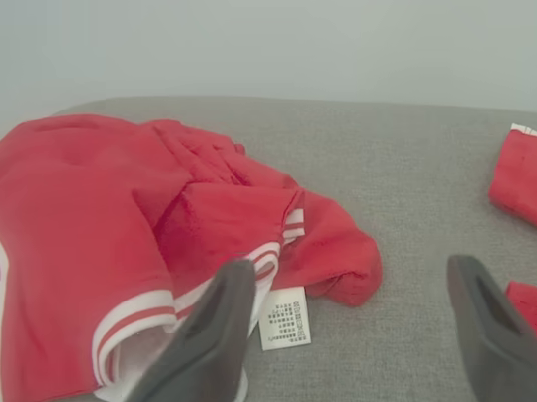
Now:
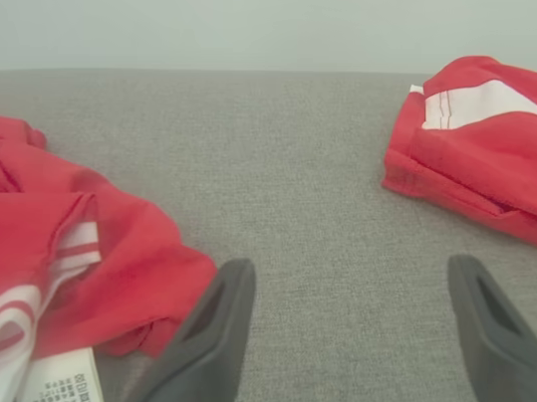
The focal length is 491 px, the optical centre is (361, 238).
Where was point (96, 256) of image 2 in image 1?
[302, 231]
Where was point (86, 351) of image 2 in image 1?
[299, 288]
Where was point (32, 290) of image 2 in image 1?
[277, 245]
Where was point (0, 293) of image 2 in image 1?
[258, 245]
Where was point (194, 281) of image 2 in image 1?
[367, 252]
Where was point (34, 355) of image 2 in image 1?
[272, 286]
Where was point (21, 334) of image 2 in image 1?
[271, 270]
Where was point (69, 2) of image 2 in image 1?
[230, 41]
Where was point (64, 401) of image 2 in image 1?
[286, 317]
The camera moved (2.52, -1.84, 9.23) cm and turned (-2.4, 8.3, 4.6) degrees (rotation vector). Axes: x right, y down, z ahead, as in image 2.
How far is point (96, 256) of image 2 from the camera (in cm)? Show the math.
Same point in image 1: (302, 231)
Lens distortion: small
Without the rotation = (302, 231) rotated by (2.4, -8.3, -4.6) degrees = (227, 218)
Parallax in x = 227 - 96 = 131 px
Pixels from centre = 227 - 361 = -134 px
Depth = (focal length · move right - pixels from centre · move ahead) / parallax = (491 · 2.52 - (-134) · 9.23) / 131 = (1237.32 - (-1236.82)) / 131 = 2474.14 / 131 = 18.9 cm
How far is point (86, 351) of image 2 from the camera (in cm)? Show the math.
Same point in image 1: (299, 288)
Lens distortion: small
Without the rotation = (299, 288) rotated by (2.4, -8.3, -4.6) degrees = (229, 276)
Parallax in x = 229 - 86 = 143 px
Pixels from centre = 229 - 361 = -132 px
Depth = (focal length · move right - pixels from centre · move ahead) / parallax = (491 · 2.52 - (-132) · 9.23) / 143 = (1237.32 - (-1218.36)) / 143 = 2455.68 / 143 = 17.2 cm
